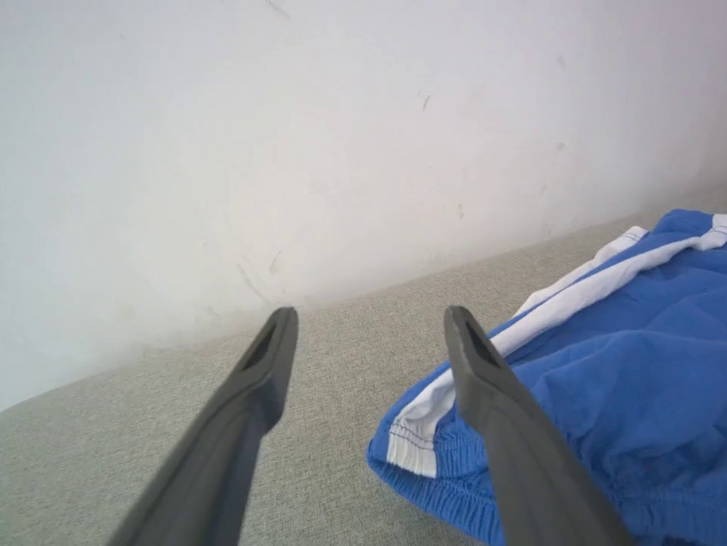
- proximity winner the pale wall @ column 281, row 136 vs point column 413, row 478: point column 413, row 478
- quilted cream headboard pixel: Quilted cream headboard not found
